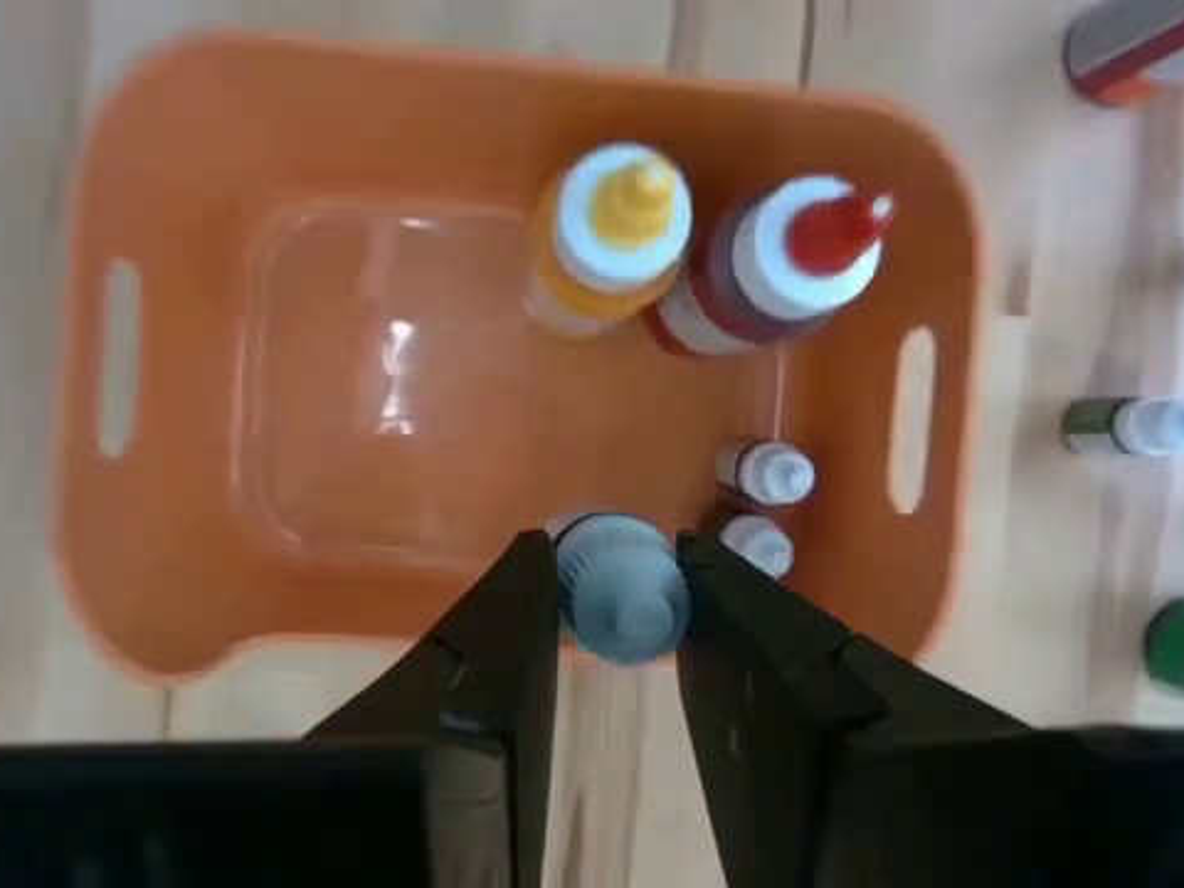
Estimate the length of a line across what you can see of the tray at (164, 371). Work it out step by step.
Physical size ≈ 20.5 cm
Edges: (65, 348), (972, 398)
Apparent size = √((972 − 65)² + (398 − 348)²) = 908 px
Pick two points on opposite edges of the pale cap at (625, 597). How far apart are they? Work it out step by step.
Physical size ≈ 1.8 cm
Edges: (615, 513), (633, 665)
Apparent size = √((633 − 615)² + (665 − 513)²) = 153 px
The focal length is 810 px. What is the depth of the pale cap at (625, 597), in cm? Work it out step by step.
Distance from the camera = focal length × physical size / apparent size = 810 × 1.8 / 153 = 9.5 cm
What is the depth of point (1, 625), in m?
0.247
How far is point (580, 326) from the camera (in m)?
0.222
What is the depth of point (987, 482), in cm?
27.1
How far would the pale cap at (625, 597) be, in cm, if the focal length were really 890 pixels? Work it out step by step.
Distance from the camera = focal length × physical size / apparent size = 890 × 1.8 / 153 = 10.5 cm
